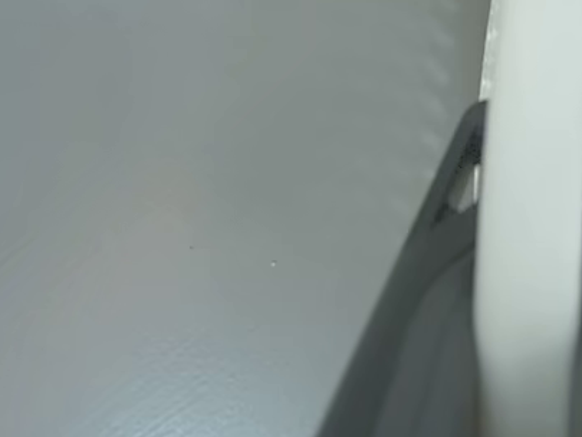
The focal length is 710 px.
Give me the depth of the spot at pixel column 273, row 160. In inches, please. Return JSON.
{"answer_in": 9.3}
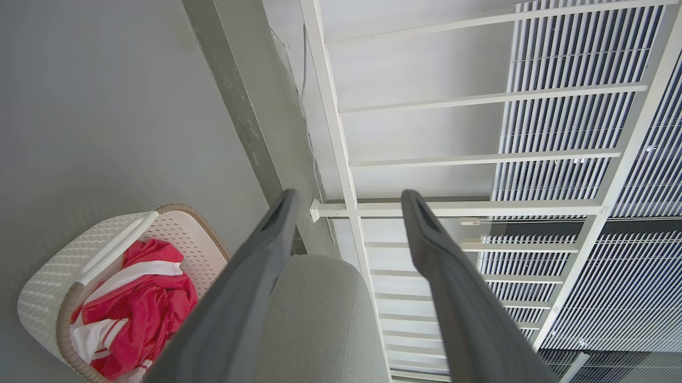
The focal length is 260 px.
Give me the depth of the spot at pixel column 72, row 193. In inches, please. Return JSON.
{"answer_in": 13.9}
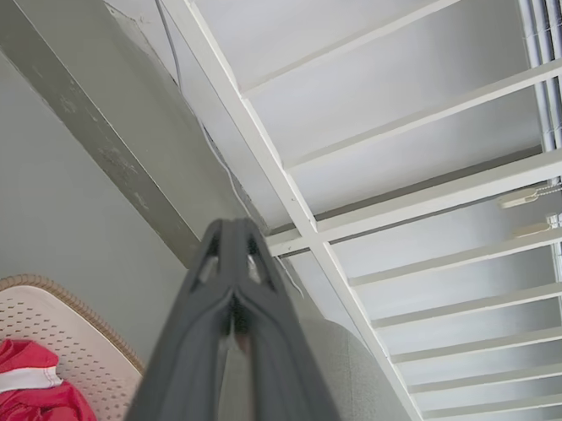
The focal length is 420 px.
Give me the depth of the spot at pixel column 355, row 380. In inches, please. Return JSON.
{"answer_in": 25.4}
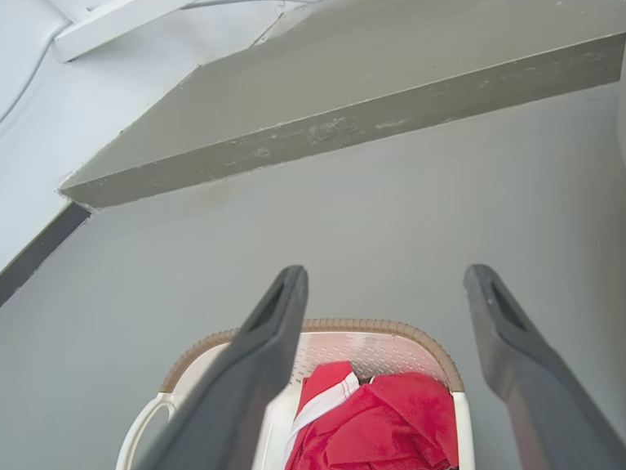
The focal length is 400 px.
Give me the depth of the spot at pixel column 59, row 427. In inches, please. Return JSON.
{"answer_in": 24.5}
